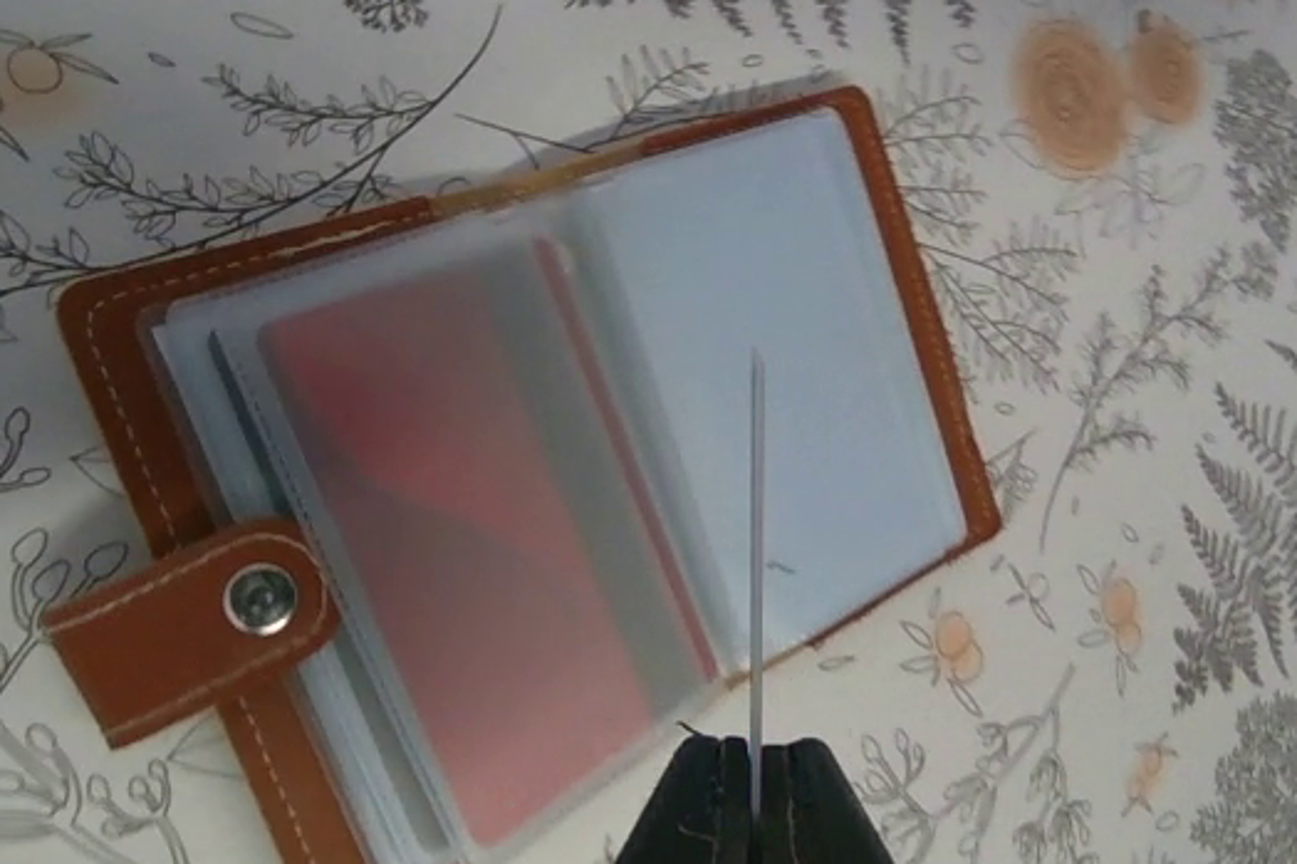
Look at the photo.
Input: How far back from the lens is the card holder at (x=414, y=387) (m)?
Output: ~0.165 m
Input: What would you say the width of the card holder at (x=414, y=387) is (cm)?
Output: ~10.1 cm
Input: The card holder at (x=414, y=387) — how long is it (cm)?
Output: ~17.2 cm
